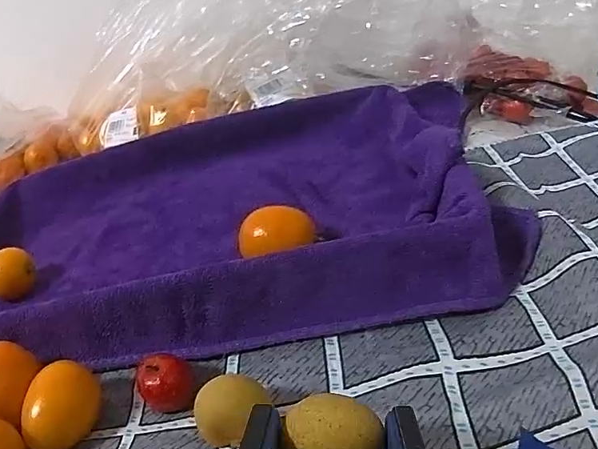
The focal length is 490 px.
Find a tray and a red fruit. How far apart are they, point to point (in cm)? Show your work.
Tray: pixel (204, 303), depth ≈ 19.5 cm
Red fruit: pixel (165, 381), depth ≈ 18.0 cm
Gap in the image plane ≈ 3.2 cm
Depth gap = 19.5 - 18.0 = 1.5 cm
Distance = √(gap in the image plane² + depth gap²) = √(3.2² + 1.5²) = 3.5 cm
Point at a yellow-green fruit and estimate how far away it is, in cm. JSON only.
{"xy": [333, 439], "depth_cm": 10.9}
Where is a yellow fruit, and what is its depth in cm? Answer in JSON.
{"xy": [228, 409], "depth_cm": 15.8}
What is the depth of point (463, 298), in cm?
19.5
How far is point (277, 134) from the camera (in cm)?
35.3
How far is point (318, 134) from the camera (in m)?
0.351
